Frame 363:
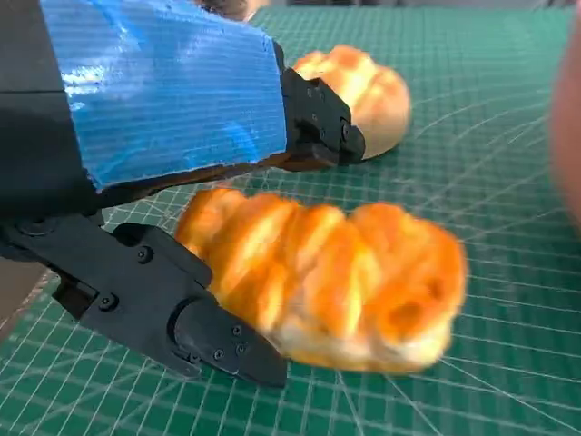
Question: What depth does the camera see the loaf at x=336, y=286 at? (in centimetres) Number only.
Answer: 11.4

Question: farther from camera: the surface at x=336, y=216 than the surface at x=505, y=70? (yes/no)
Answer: No.

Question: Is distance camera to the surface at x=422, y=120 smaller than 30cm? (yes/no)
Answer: Yes.

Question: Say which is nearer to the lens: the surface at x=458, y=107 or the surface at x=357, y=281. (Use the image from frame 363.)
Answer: surface at x=357, y=281

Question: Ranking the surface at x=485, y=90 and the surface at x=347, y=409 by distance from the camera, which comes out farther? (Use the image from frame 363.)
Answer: surface at x=485, y=90

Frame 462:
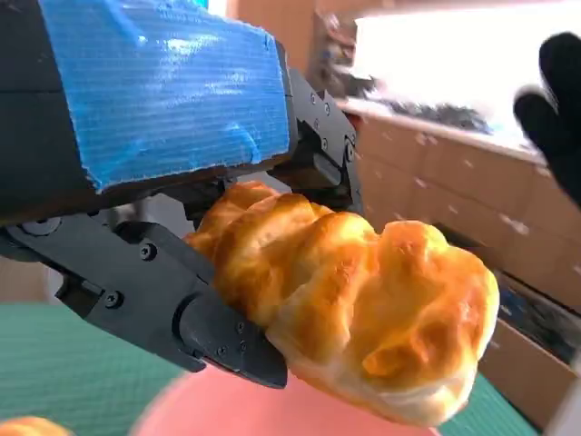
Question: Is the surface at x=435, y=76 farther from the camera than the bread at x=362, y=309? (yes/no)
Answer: Yes.

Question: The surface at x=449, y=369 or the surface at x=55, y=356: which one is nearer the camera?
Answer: surface at x=449, y=369

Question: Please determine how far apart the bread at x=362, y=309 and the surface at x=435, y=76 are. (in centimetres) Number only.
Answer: 259.8

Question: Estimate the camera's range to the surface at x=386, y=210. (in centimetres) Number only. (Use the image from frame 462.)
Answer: 242.4

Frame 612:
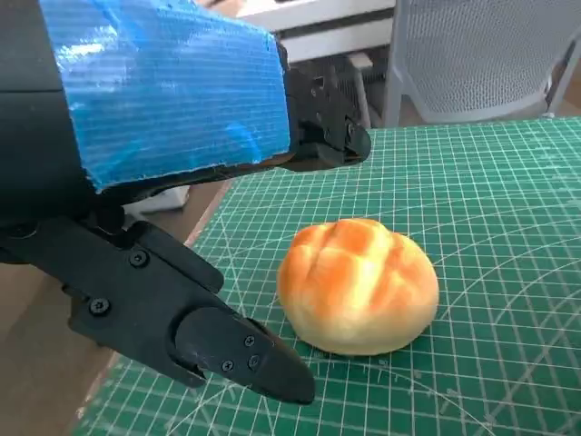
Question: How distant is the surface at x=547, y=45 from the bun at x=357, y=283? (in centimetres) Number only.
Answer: 92.0

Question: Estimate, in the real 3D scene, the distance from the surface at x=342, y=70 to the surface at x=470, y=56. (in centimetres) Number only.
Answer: 32.8

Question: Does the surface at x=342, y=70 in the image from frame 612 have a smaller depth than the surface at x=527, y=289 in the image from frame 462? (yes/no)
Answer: Yes.

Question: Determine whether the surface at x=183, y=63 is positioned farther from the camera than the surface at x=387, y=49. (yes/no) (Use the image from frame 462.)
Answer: No.

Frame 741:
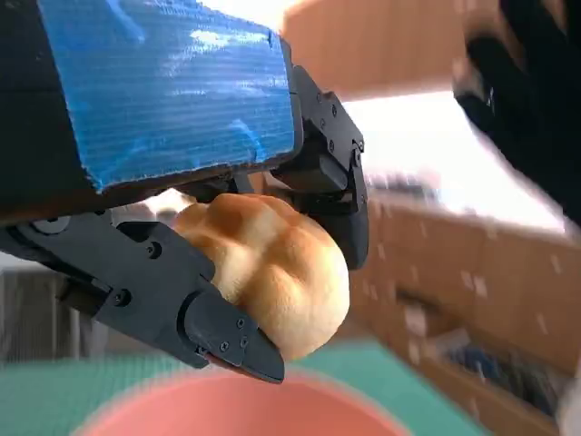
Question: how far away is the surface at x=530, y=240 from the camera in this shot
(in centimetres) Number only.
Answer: 158.2

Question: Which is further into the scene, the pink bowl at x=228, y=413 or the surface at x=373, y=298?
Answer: surface at x=373, y=298

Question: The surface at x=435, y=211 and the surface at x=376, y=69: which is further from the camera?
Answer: surface at x=376, y=69

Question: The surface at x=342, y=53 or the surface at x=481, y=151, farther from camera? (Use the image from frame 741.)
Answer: surface at x=342, y=53

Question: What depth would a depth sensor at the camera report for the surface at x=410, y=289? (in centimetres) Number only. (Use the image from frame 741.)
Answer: 206.2

